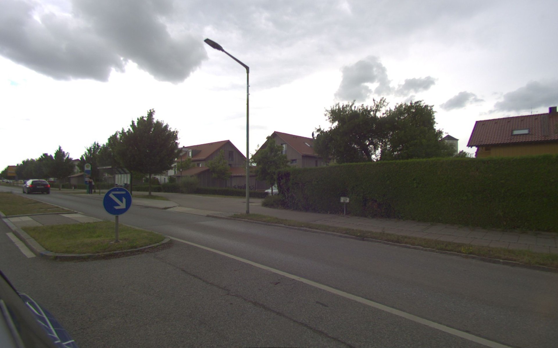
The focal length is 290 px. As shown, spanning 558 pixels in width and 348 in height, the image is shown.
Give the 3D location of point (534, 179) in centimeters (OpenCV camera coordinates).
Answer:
(672, 18, 748)

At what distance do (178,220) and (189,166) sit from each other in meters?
29.3

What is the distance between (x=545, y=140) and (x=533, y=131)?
2273 mm

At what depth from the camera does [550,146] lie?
23526mm

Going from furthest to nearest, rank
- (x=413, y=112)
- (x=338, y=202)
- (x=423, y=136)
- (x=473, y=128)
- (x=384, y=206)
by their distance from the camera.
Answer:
1. (x=473, y=128)
2. (x=413, y=112)
3. (x=423, y=136)
4. (x=338, y=202)
5. (x=384, y=206)

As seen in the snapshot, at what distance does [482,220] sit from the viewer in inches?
335

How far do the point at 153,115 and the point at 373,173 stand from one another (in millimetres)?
19949

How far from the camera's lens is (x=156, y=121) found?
25018 millimetres

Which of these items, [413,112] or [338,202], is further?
[413,112]

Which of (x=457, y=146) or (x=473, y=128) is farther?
(x=473, y=128)

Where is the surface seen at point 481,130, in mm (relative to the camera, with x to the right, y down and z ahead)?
(20248, -4027, 28417)

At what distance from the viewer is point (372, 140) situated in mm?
17291

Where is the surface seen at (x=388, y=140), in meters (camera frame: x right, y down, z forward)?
(6.38, -1.78, 16.23)

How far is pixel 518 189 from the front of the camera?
303 inches

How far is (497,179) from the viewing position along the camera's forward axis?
26.2 feet

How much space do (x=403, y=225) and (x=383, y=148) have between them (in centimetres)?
985

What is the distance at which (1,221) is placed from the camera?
10.6 meters

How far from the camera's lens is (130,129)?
24314 millimetres

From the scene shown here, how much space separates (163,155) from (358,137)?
14860 mm

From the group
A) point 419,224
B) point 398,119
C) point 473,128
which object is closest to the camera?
point 419,224

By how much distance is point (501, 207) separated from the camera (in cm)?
806

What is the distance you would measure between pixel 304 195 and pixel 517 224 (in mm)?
7216

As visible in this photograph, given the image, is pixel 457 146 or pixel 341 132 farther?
pixel 457 146
